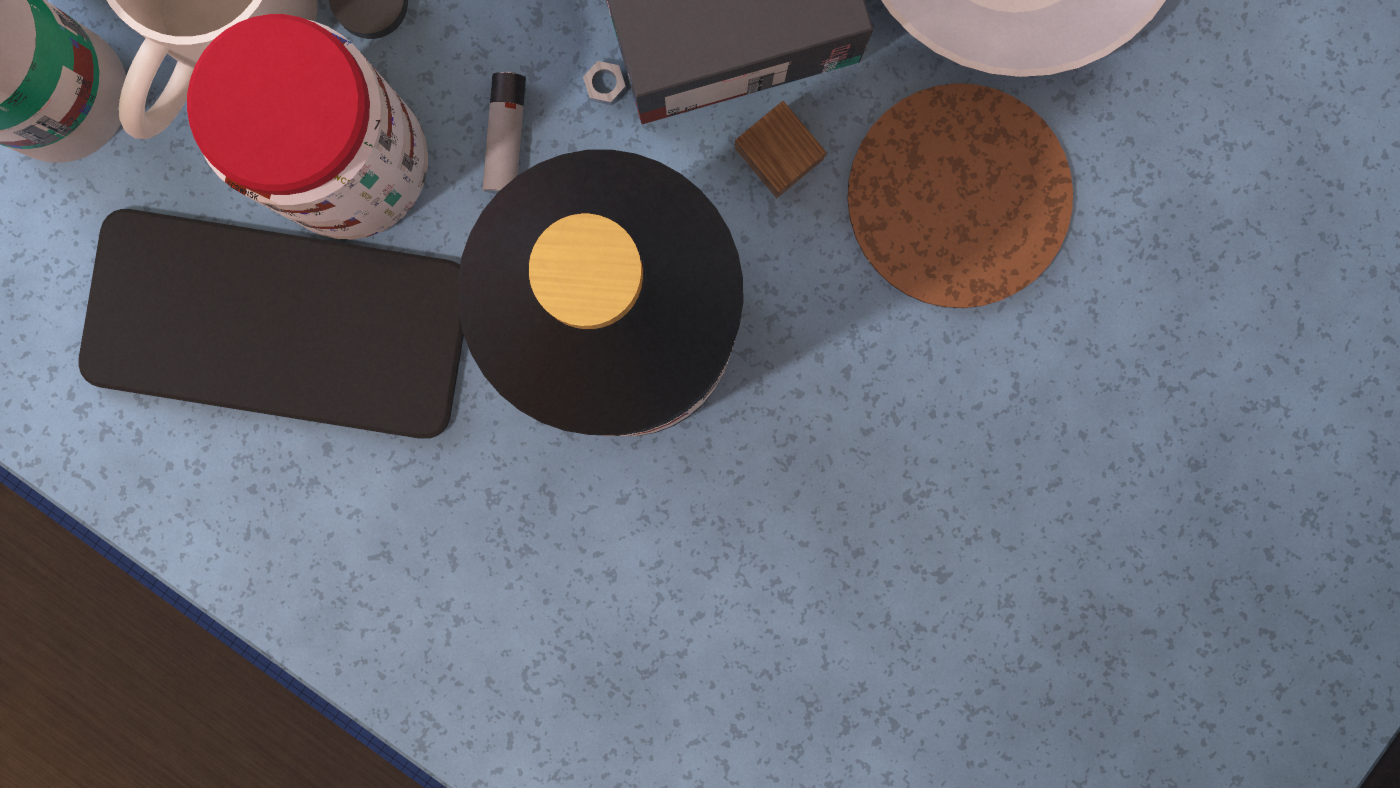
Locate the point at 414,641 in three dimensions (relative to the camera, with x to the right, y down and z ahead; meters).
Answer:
(-0.121, 0.105, 0.824)

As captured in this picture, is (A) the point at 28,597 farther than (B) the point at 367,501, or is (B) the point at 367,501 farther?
(A) the point at 28,597

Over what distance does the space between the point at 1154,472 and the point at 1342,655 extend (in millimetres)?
111

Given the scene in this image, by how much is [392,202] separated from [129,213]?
122mm

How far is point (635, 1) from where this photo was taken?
762 millimetres

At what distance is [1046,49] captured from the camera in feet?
2.66

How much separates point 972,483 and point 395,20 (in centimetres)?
31.4

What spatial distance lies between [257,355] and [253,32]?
0.18 metres

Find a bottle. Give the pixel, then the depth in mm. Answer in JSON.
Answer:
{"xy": [601, 294], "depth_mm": 516}

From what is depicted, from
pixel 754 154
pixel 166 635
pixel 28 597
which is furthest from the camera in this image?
pixel 166 635

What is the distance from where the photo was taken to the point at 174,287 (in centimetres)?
81.9

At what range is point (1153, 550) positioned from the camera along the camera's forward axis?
82.5 centimetres

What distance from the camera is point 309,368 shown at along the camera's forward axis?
0.82m

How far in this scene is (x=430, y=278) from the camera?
2.688ft

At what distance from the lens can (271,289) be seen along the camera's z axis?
2.688 feet

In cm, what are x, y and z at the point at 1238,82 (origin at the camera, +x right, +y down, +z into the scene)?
(23.0, -13.3, 82.9)

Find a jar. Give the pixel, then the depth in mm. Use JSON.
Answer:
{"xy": [306, 126], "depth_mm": 682}

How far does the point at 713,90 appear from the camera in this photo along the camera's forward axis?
2.610ft

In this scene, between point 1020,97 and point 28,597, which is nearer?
point 1020,97
